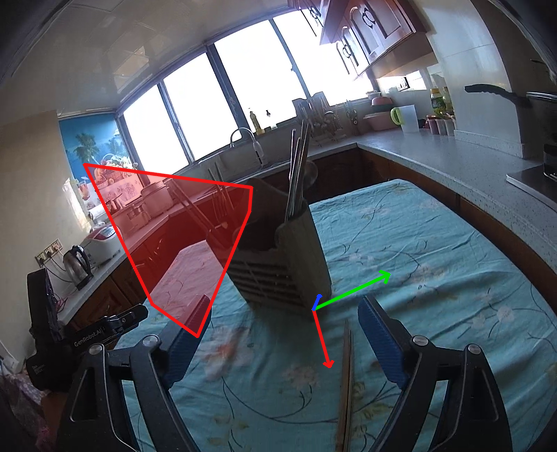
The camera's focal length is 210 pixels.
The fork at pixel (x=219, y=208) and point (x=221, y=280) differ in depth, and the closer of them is the fork at pixel (x=219, y=208).
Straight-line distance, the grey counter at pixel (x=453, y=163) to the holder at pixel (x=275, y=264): 520 millimetres.
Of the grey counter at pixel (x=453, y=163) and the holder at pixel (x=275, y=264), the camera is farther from the grey counter.
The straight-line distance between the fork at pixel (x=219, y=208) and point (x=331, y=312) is 228 millimetres.
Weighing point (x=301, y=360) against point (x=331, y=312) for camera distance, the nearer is point (x=301, y=360).
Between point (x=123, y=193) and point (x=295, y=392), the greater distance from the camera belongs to point (x=123, y=193).
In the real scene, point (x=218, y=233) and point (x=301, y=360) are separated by 210 millimetres, point to point.
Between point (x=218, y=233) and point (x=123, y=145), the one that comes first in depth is point (x=218, y=233).
